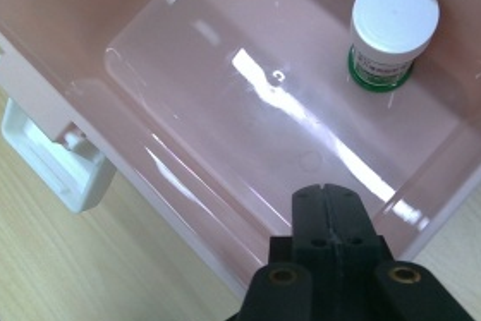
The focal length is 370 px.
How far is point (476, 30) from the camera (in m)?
0.188
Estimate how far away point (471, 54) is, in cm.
20.4
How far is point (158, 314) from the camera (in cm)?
22.6
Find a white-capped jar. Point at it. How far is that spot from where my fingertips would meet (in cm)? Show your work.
Where the fingertips would meet: pixel (319, 215), depth ≈ 11.2 cm
White-capped jar: pixel (395, 16), depth ≈ 17.7 cm
Forward = object depth − fingertip depth = 17.7 − 11.2 = 6.5 cm
Right of the fingertips ≈ 4.2 cm
Down from the fingertips ≈ -9.1 cm
Total distance = √(forward² + right² + down²) = √(6.5² + 4.2² + (-9.1)²) = 11.9 cm
